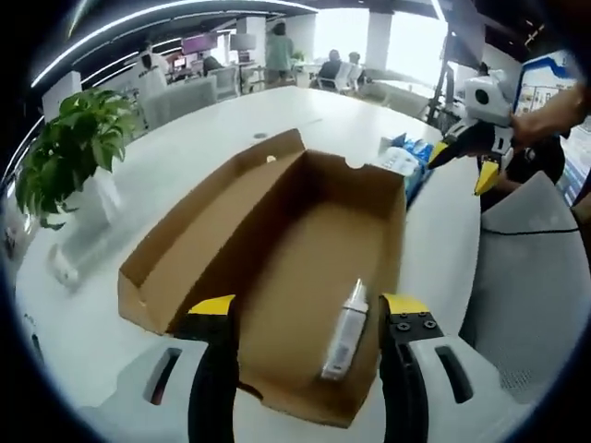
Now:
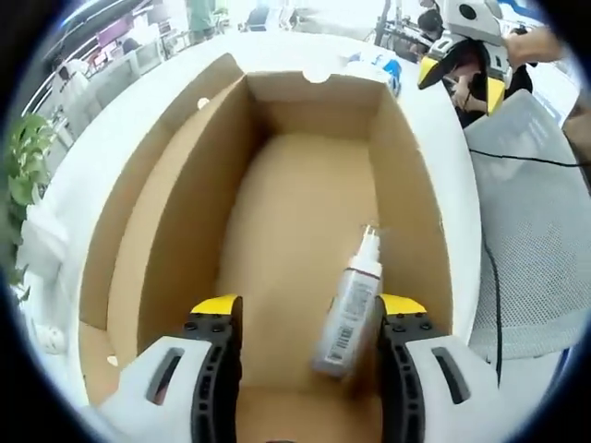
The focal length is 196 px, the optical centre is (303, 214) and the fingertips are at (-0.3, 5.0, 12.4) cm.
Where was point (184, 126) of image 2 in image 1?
[253, 171]
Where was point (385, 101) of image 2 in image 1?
[400, 192]
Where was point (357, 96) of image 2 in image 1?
[382, 184]
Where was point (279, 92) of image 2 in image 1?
[327, 168]
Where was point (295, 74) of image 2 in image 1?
[340, 158]
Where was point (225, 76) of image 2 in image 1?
[291, 145]
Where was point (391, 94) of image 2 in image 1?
[408, 185]
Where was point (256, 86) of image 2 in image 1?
[311, 160]
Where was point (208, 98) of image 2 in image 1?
[275, 157]
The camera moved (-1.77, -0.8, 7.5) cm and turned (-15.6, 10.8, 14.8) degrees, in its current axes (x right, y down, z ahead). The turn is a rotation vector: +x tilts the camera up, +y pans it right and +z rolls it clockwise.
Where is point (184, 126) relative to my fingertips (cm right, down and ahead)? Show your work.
Match in image 1: (253, 171)
Lens distortion: too large to triangulate
Depth: about 20.1 cm
Right of the camera: about -15.5 cm
Down from the camera: about -11.3 cm
Offset = (right, down, depth) - fingertips = (-15.5, -11.3, 20.1) - (-0.3, 5.0, 12.4) = (-15.2, -16.3, 7.7) cm
Between the fingers? no
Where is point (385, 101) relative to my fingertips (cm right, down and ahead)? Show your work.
Match in image 1: (400, 192)
Lens distortion: too large to triangulate
Depth: about 16.6 cm
Right of the camera: about 8.4 cm
Down from the camera: about -11.6 cm
Offset = (right, down, depth) - fingertips = (8.4, -11.6, 16.6) - (-0.3, 5.0, 12.4) = (8.7, -16.6, 4.2) cm
Between the fingers? no
